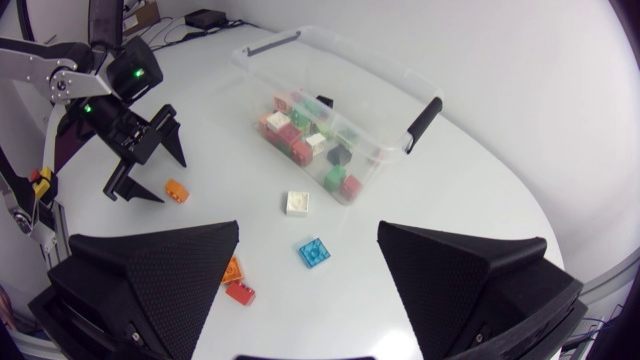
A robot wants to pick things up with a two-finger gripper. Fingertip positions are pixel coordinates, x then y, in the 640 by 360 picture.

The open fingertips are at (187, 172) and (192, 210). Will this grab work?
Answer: No

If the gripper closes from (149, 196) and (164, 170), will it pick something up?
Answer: No

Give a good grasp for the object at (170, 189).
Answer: [[171, 205], [185, 184]]

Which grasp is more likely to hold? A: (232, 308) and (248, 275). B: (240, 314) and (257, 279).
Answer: B

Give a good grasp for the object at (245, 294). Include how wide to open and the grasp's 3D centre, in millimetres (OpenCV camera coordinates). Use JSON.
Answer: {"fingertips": [[220, 304], [266, 281]], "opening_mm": 75, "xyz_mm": [-92, 169, 265]}

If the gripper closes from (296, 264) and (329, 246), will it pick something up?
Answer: Yes

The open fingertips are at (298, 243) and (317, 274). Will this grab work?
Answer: Yes

